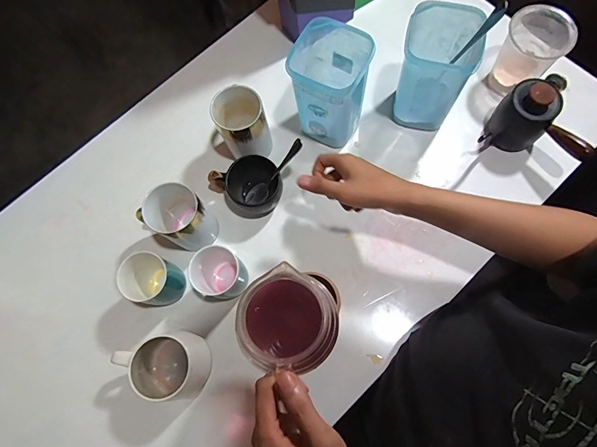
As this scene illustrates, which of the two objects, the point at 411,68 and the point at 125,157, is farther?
the point at 125,157

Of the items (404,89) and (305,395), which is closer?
(305,395)

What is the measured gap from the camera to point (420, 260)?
0.521 metres

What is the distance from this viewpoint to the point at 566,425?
20.2 centimetres

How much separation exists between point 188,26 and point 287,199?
184.3 cm

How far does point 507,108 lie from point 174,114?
0.535 m

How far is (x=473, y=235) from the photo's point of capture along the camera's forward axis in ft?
1.342

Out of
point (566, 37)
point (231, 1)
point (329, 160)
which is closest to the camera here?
point (329, 160)

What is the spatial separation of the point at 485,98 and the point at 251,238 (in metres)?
0.449

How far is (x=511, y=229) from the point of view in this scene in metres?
0.382

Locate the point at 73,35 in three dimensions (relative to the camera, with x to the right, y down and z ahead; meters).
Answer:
(-1.119, -0.935, 1.945)

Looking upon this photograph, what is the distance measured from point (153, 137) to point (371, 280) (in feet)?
1.441

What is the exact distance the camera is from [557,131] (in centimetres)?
49.1

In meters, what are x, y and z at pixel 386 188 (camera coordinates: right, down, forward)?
(0.102, -0.039, 0.405)

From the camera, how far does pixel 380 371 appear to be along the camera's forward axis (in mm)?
478

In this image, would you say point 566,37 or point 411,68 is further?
point 566,37

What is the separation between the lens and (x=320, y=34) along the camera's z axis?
19.86 inches

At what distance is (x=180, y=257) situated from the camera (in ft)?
1.854

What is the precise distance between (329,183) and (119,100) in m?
1.916

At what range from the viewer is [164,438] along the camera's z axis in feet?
1.567

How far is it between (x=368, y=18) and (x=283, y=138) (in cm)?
28.9

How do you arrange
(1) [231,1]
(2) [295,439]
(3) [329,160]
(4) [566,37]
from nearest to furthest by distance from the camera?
1. (2) [295,439]
2. (3) [329,160]
3. (4) [566,37]
4. (1) [231,1]

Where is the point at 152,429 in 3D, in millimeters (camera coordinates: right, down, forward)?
(-197, 282, 481)
